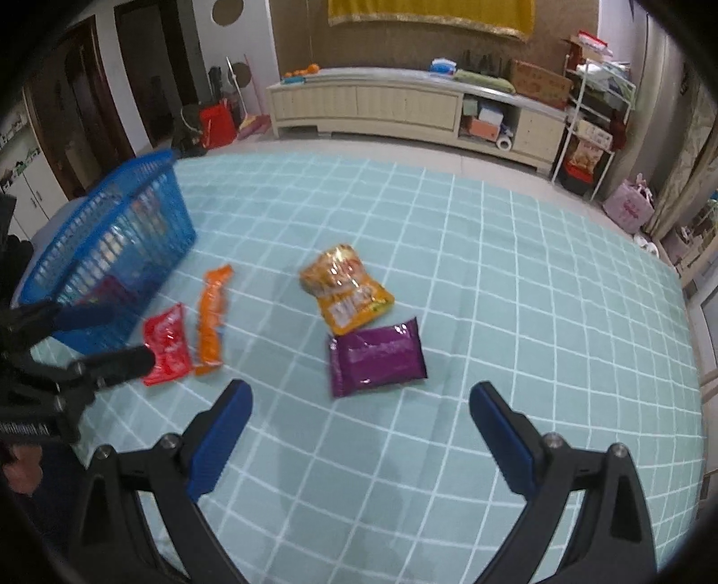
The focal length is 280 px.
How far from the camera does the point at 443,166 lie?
3.713 ft

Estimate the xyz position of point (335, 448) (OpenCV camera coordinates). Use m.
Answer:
(-0.018, 0.100, 0.175)

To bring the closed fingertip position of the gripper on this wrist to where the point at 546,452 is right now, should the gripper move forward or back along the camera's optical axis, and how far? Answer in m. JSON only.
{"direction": "back", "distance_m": 0.070}

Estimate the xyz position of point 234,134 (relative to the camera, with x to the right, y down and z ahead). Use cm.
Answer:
(-88.2, -118.9, 149.4)

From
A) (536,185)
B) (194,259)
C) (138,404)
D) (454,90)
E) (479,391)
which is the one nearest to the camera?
(479,391)

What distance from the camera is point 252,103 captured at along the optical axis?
1490 mm

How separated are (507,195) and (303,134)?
1.491 m

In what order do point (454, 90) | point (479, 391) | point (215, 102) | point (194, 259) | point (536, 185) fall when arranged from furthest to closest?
1. point (215, 102)
2. point (536, 185)
3. point (454, 90)
4. point (194, 259)
5. point (479, 391)

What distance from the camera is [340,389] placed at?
197 mm

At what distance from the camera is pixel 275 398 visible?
196 millimetres

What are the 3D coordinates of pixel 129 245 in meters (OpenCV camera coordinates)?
(-0.233, -0.060, 0.199)

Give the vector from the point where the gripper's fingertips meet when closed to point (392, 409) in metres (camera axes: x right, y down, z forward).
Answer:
(0.022, 0.039, 0.060)

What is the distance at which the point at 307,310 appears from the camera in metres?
0.239

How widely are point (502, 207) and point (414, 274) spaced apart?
179mm

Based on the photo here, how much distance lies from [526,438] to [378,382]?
0.136 metres

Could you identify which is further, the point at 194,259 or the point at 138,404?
the point at 194,259

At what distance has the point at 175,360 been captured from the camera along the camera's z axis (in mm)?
208

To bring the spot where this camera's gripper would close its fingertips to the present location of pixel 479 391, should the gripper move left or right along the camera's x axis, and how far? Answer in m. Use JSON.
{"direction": "right", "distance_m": 0.045}

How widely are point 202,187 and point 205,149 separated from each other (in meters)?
1.575

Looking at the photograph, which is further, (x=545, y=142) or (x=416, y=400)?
(x=545, y=142)

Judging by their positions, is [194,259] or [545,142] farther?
[545,142]

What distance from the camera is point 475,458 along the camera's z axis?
164mm

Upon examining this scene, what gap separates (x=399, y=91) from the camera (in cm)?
104.7

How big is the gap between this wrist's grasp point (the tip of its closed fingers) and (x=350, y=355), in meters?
0.077

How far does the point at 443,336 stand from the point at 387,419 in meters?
0.082

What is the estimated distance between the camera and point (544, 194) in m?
1.037

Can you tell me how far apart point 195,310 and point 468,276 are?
274 mm
